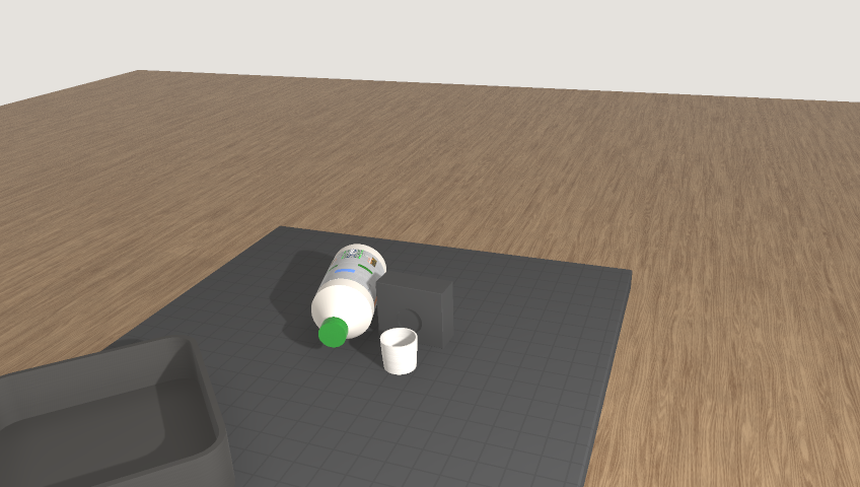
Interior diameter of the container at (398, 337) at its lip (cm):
4
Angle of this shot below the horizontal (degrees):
24
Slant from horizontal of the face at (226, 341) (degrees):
0
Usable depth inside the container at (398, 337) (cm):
3
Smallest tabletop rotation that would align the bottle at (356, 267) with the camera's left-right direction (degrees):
85
